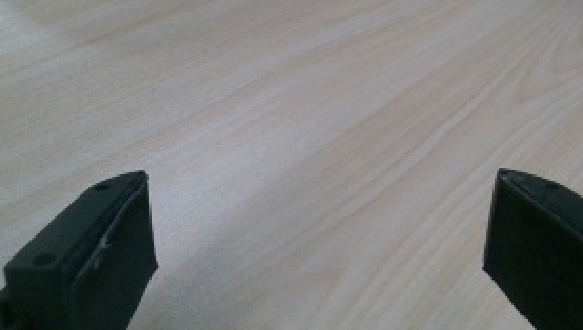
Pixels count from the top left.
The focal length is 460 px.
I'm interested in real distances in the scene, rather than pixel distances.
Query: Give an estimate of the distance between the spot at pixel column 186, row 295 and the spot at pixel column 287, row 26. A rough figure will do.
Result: 13 centimeters
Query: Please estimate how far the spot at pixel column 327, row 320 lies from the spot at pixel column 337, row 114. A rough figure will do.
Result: 8 centimeters
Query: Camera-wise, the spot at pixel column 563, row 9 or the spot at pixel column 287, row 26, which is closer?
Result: the spot at pixel column 287, row 26
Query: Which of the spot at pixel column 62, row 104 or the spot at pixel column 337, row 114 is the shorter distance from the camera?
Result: the spot at pixel column 62, row 104
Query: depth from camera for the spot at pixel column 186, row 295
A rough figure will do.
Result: 13 centimeters
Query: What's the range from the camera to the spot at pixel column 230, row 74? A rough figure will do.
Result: 18 centimeters
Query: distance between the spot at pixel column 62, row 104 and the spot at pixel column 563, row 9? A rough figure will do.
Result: 29 centimeters
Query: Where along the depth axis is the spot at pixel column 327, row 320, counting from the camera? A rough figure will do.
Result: 14 centimeters
